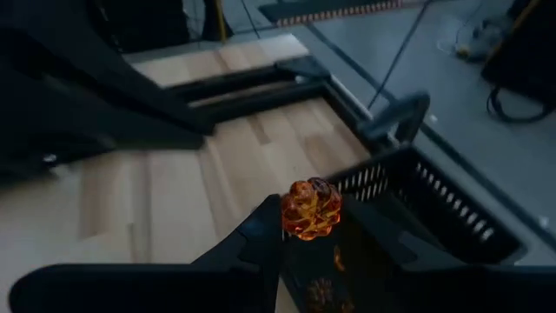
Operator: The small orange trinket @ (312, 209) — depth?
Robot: 10.0 cm
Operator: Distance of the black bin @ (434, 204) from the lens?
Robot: 23.9 cm
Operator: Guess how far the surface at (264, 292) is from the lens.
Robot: 6.4 cm
